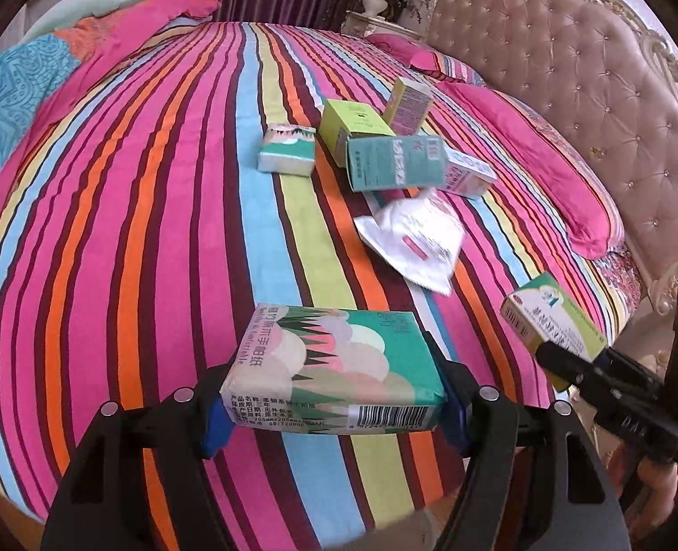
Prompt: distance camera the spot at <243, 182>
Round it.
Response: Approximately 22 cm.

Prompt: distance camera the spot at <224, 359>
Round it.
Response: Approximately 15 cm.

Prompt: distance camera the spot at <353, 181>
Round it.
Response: Approximately 23 cm.

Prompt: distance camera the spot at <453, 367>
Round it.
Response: Approximately 9 cm.

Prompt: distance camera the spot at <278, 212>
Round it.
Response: Approximately 22 cm.

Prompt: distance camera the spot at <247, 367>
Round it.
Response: Approximately 8 cm.

